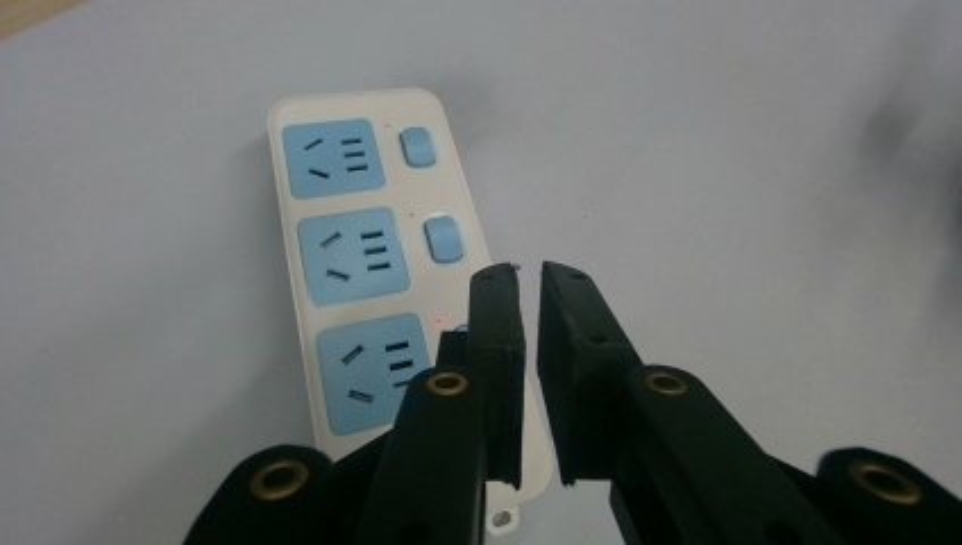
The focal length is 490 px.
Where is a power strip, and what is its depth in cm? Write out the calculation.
Location: (382, 230)
Opposite edges: (291, 283), (486, 252)
Size in the image = sqrt((486 - 291)**2 + (283 - 252)**2) = 197 px
True size ~ 6.8 cm
Depth = focal length * true size / size in the image = 490 * 6.8 / 197 = 16.9 cm
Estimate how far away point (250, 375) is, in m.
0.175
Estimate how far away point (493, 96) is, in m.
0.253
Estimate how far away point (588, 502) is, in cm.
17.9
